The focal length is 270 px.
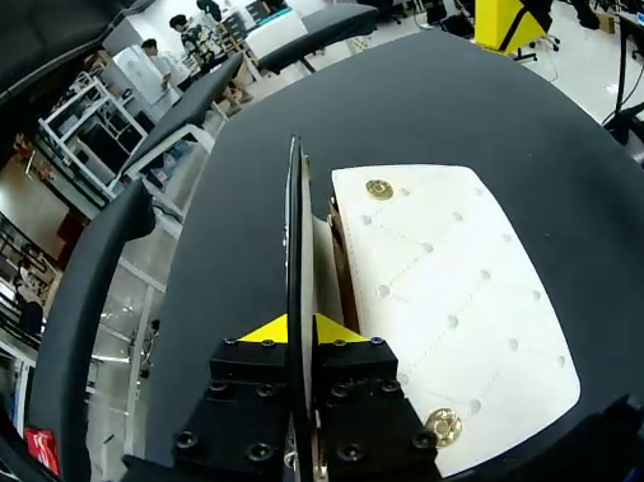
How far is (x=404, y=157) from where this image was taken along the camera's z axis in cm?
31.6

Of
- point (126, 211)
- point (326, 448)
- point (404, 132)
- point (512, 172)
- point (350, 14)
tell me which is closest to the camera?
point (326, 448)

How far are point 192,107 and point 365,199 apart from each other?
1486 mm

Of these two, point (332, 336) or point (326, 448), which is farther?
point (332, 336)

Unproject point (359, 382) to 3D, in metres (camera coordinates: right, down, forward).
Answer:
(0.013, 0.046, 0.078)

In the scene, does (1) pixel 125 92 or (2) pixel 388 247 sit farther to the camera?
(1) pixel 125 92

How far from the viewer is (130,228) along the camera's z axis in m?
0.84

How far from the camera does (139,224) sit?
0.92 m

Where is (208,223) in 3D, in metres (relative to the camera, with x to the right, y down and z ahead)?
(-0.196, -0.029, 0.435)

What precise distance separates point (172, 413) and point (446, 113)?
21.29 inches

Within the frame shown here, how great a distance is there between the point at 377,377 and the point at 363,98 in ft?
1.57

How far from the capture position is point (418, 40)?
1.700 feet

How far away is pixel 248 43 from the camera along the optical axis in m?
1.16

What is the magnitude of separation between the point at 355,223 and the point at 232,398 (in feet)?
0.40

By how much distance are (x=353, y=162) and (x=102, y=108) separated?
417.2 cm

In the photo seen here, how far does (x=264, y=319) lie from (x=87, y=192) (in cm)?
299.4

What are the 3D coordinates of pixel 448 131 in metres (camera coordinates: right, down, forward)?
(0.168, -0.139, 0.304)

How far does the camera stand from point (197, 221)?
17.98 inches

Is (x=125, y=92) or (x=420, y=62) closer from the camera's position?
(x=420, y=62)

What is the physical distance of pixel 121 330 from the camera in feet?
5.36

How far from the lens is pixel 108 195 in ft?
7.24

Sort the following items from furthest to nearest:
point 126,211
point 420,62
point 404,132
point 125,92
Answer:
point 125,92 → point 126,211 → point 420,62 → point 404,132

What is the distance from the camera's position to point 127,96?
2856mm
